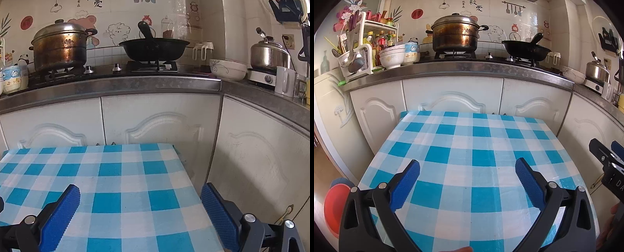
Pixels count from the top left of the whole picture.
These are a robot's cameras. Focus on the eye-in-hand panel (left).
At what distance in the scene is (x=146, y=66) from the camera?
67.5cm

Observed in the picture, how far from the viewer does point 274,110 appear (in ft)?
0.970

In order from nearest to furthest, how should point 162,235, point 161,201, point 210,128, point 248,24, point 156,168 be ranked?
point 162,235, point 161,201, point 156,168, point 210,128, point 248,24

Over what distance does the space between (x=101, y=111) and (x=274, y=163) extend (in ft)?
1.679

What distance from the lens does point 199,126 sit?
22.23 inches

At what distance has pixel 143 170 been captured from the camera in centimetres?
38.1

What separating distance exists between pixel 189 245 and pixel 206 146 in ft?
1.457

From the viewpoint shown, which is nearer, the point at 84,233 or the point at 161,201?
the point at 84,233

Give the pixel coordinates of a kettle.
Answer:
(267, 53)

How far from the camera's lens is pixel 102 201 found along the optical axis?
27.7 centimetres

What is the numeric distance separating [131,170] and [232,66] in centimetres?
51.4

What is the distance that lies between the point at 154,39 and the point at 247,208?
652 mm

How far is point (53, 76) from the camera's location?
0.532 m

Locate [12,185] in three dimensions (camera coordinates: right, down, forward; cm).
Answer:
(-36.4, 14.3, 26.3)

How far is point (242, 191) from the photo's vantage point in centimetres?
42.5

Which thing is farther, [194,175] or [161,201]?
[194,175]

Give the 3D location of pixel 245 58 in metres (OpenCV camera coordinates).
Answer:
(0.541, -0.414, 0.780)

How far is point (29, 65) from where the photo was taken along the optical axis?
0.744m
